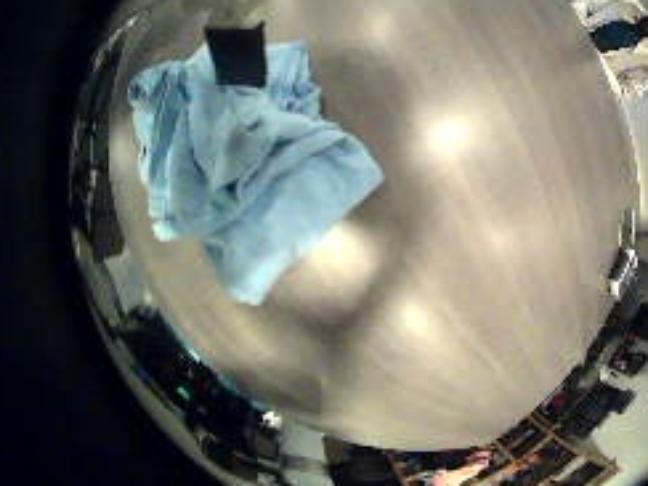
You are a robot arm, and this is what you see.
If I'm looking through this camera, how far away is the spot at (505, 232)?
About 0.191m.
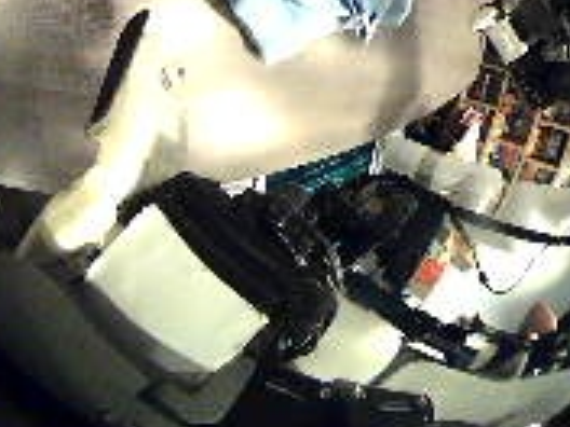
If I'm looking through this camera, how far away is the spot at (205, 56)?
About 0.178m.
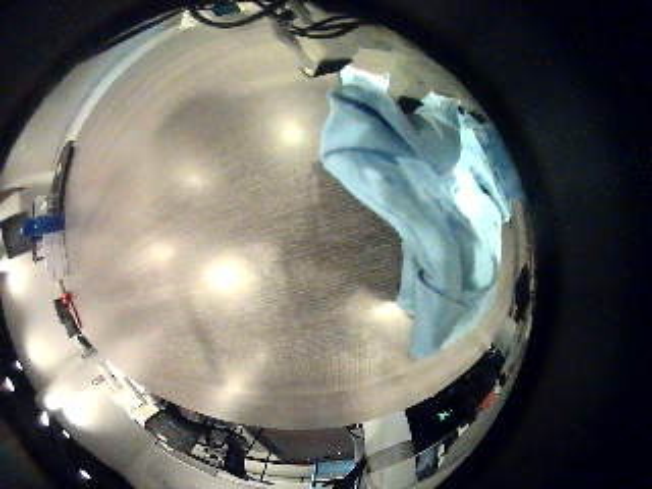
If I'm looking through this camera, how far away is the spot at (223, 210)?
About 0.106m.
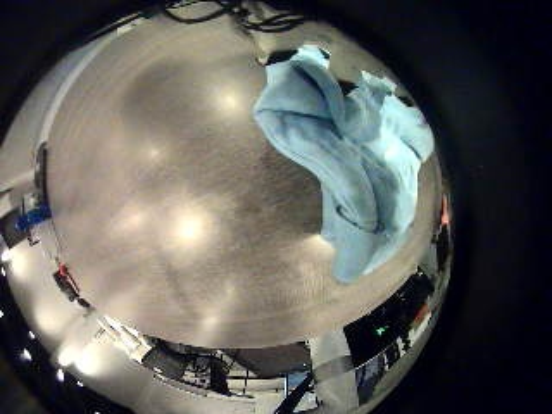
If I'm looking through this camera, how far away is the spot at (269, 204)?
About 0.099m.
